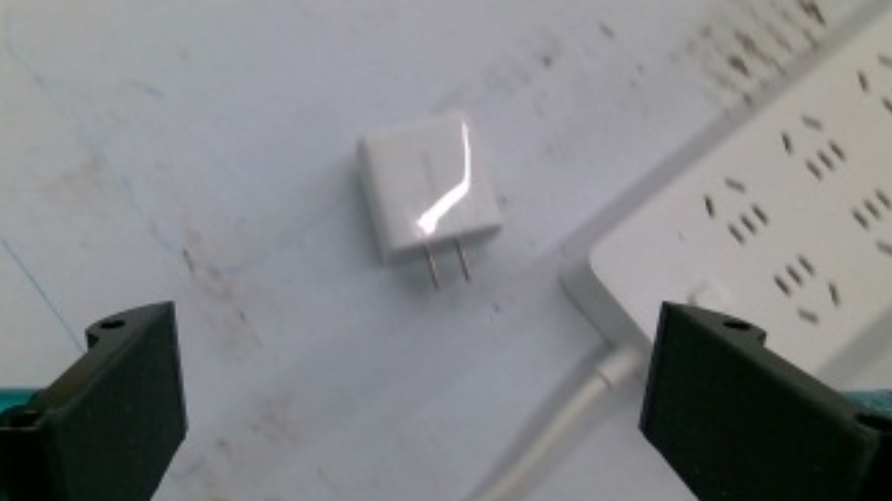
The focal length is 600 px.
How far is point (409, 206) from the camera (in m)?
0.226
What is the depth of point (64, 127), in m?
0.258
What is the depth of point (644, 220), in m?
0.223
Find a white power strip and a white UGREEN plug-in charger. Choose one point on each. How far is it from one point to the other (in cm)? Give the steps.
White power strip: at (781, 236), depth ≈ 22.3 cm
White UGREEN plug-in charger: at (422, 168), depth ≈ 22.8 cm
Offset across the image ≈ 13.8 cm
Depth offset = 22.8 - 22.3 = 0.5 cm
Straight-line distance = √(offset across the image² + depth offset²) = √(13.8² + 0.5²) = 13.8 cm
